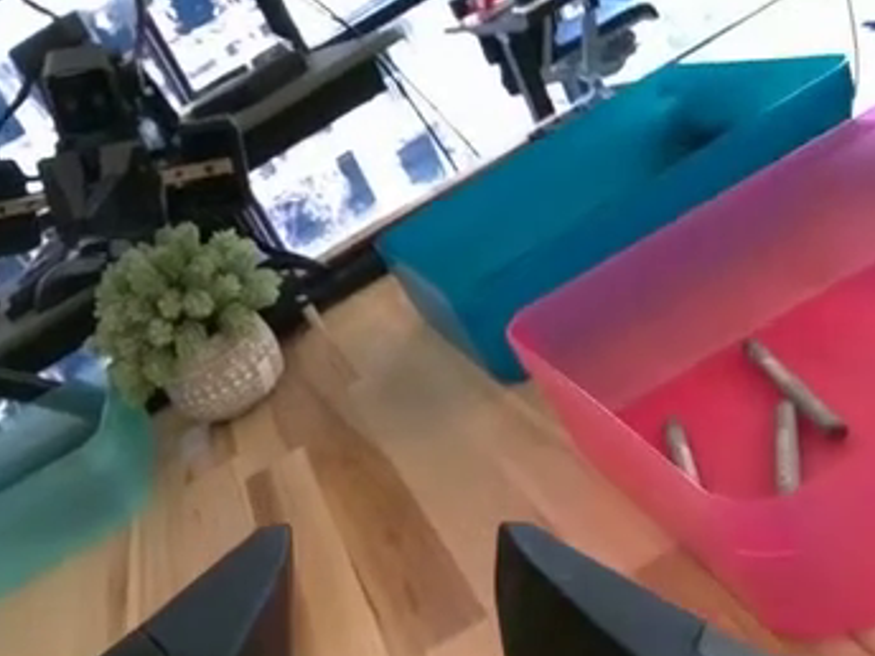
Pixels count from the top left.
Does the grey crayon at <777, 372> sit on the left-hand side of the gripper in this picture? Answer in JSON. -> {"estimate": false}
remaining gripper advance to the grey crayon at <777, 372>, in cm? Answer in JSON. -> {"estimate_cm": 24.4}
